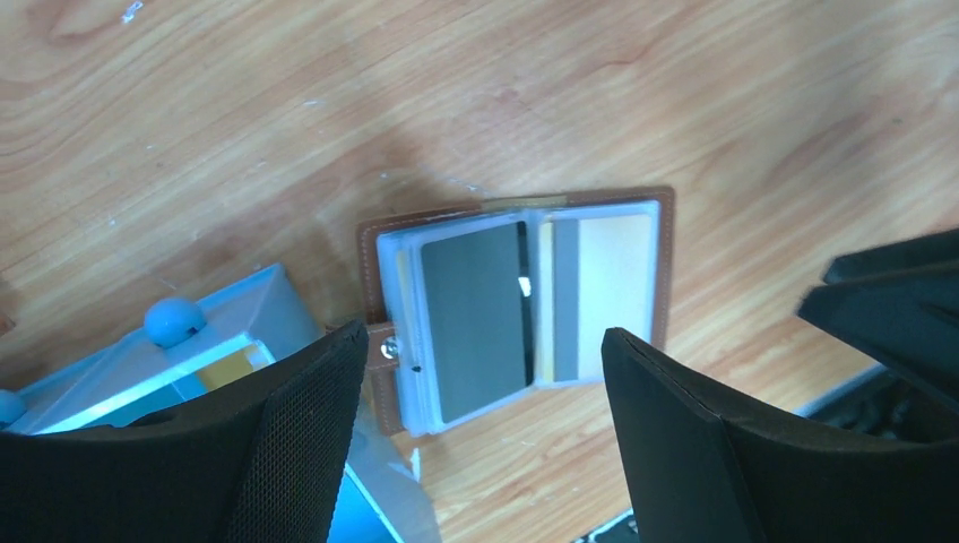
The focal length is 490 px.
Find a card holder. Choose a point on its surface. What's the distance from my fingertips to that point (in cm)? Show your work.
Where the fingertips would meet: pixel (486, 337), depth ≈ 14.9 cm
Card holder: pixel (504, 279), depth ≈ 22.1 cm
Ahead = object depth - fingertip depth = 22.1 - 14.9 = 7.2 cm
Right of the fingertips ≈ 0.8 cm
Down from the fingertips ≈ -1.7 cm
Distance = sqrt(ahead^2 + right^2 + down^2) = sqrt(7.2^2 + 0.8^2 + (-1.7)^2) = 7.4 cm
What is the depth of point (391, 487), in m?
0.22
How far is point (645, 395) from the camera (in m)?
0.11
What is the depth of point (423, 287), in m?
0.20
